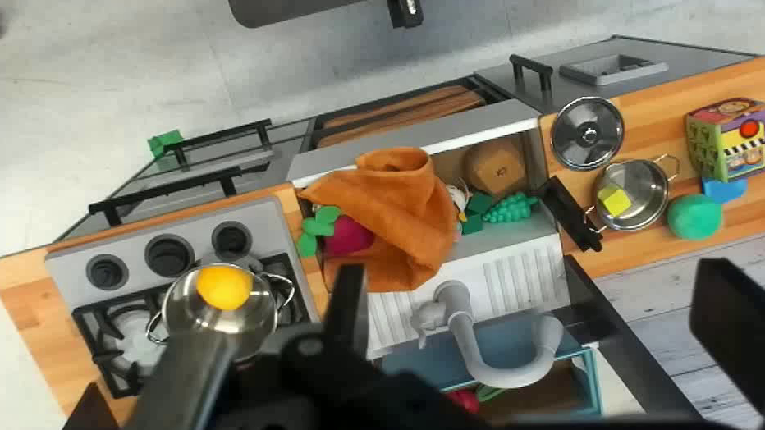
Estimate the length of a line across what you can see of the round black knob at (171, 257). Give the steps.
Actual size ≈ 5.5 cm
Edge pixels: (146, 257), (192, 257)
Size in the image = 192 - 146 = 46 px
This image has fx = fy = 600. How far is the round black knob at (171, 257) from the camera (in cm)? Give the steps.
Depth = focal length * actual size / size in the image = 600 * 5.5 / 46 = 71.7 cm
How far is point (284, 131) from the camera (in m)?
1.10
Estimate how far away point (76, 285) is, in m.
0.75
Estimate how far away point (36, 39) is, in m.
1.15
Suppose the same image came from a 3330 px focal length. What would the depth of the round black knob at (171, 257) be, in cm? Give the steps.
Depth = focal length * actual size / size in the image = 3330 * 5.5 / 46 = 398.2 cm
